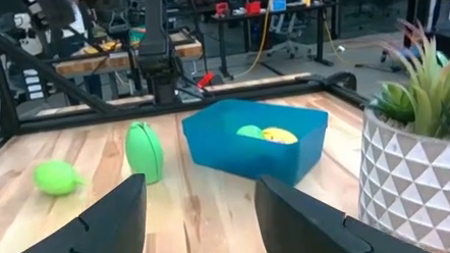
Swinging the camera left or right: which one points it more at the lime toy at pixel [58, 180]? left
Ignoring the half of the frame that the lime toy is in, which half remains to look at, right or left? right
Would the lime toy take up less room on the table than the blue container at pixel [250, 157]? yes
